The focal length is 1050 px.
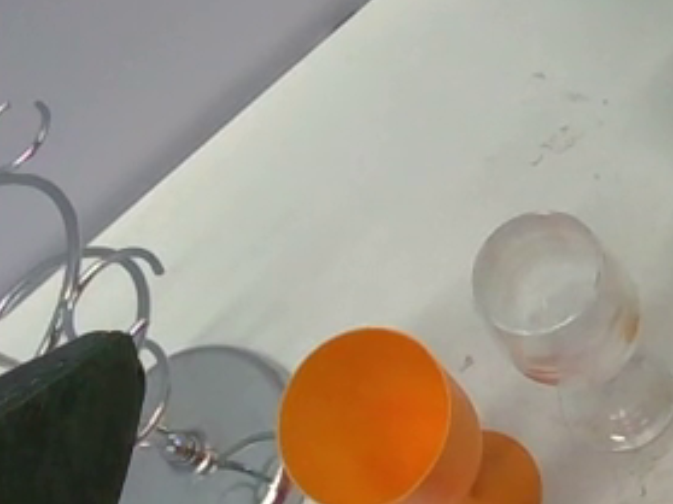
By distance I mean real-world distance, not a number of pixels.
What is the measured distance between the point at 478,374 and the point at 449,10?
280 mm

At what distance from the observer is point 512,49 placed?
717 millimetres

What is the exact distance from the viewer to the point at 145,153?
79.3 cm

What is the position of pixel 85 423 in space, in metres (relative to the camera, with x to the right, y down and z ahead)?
(-0.030, 0.021, 0.134)

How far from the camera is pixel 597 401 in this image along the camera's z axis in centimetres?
58.5

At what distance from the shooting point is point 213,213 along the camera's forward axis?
767 millimetres

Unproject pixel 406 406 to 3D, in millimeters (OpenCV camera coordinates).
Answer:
(35, 73, 496)

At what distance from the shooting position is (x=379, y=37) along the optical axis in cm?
77.2

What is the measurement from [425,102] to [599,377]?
315 millimetres

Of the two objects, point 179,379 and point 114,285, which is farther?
point 114,285

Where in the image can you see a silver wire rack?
[30, 346]

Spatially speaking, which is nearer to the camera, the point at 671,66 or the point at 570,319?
the point at 570,319

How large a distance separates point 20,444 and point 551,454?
505mm

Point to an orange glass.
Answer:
[377, 423]

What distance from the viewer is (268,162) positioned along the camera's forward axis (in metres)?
0.766

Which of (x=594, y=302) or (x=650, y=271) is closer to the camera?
(x=594, y=302)

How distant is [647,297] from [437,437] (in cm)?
18.0

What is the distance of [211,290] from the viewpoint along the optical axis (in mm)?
739

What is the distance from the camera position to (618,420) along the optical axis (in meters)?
0.576
